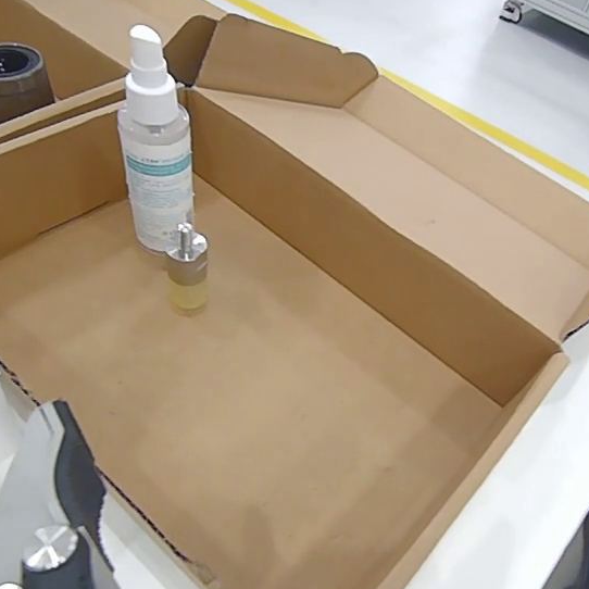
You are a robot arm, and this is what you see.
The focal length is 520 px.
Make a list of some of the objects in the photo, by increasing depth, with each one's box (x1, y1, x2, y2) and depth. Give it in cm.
1. white spray bottle: [118, 25, 195, 253], 29.0 cm
2. small metal-capped glass vial: [166, 223, 209, 315], 30.9 cm

